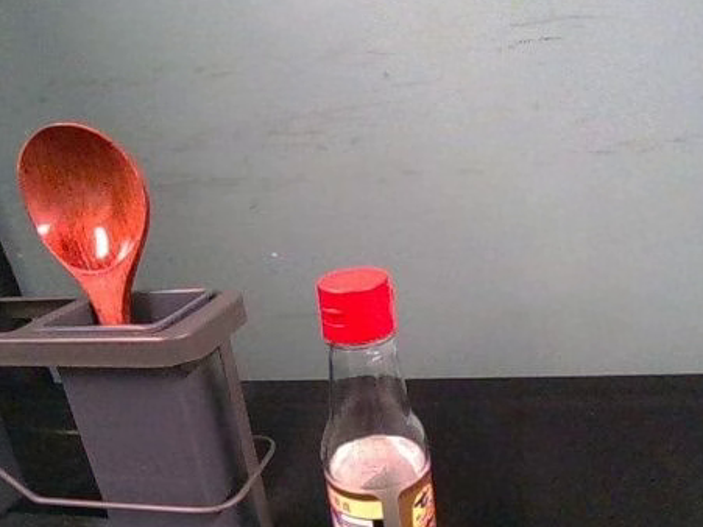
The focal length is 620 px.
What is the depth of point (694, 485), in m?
0.362
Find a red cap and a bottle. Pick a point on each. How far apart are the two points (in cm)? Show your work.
Red cap: at (353, 295), depth ~ 23.5 cm
Bottle: at (373, 451), depth ~ 25.1 cm
Difference in the image plane ~ 6.3 cm
Depth difference = 25.1 - 23.5 = 1.6 cm
Total distance = sqrt(difference in the image plane**2 + depth difference**2) = sqrt(6.3**2 + 1.6**2) = 6.5 cm
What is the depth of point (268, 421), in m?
0.493
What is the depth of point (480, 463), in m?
0.405
